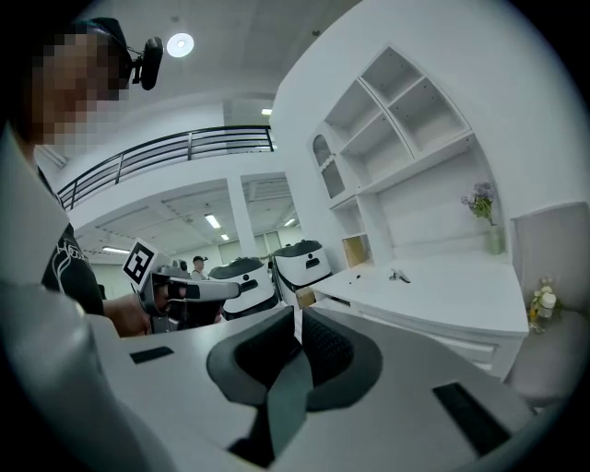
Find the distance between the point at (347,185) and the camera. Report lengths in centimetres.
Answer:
88.5 centimetres
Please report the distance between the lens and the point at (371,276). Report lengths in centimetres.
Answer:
75.5 centimetres
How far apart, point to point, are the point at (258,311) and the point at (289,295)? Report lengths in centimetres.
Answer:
37.1 centimetres
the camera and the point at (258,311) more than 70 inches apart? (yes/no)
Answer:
no
